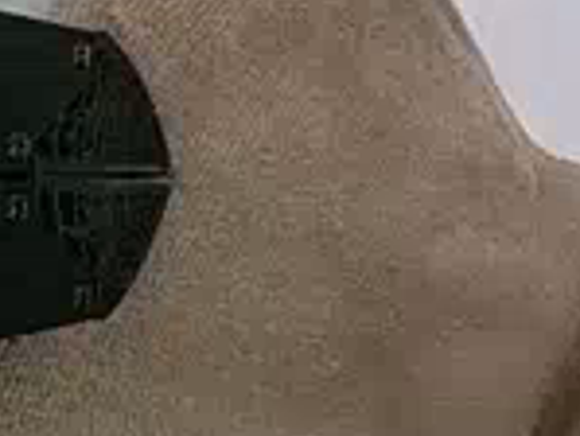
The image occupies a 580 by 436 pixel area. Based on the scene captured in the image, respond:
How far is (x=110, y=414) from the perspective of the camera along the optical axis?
0.755ft

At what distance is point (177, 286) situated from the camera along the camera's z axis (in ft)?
0.771

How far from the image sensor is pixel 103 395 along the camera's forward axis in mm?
229

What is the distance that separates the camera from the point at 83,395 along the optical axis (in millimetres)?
227

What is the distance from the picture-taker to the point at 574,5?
323 millimetres
